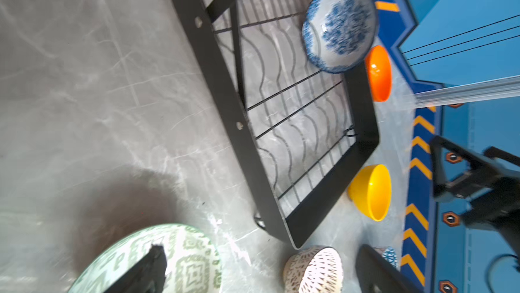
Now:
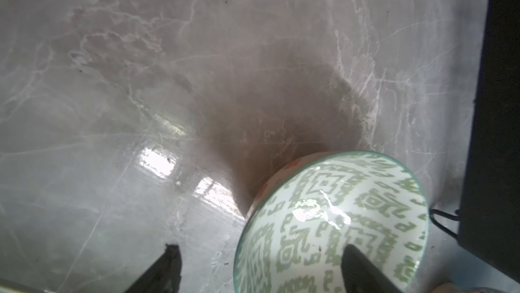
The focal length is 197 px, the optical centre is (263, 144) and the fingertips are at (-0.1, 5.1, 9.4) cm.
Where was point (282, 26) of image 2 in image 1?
[71, 154]
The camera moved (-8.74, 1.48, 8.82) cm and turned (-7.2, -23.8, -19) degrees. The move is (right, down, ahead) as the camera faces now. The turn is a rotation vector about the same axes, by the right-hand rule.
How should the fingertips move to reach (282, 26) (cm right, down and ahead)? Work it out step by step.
Match in image 1: (71, 154)
Lens distortion: small
Corrected for the turn = (71, 154) rotated by (7.2, 23.8, 19) degrees = (195, 92)
Shift in x = 195 − 282 = -87 px
Pixels from centre = 195 − 263 = -68 px
Depth = (focal length × move right − pixels from centre × move ahead) ÷ shift = (197 × (-8.74) − (-68) × 8.82) ÷ (-87) = (-1721.78 − (-599.76)) ÷ (-87) = -1122.02 ÷ (-87) = 12.9 cm
Right of the camera ≈ 1.3 cm
Down from the camera ≈ -7.2 cm
Offset = (right, down, depth) − fingertips = (1.3, -7.2, 12.9) − (-0.1, 5.1, 9.4) = (1.4, -12.3, 3.5) cm
Between the fingers? no
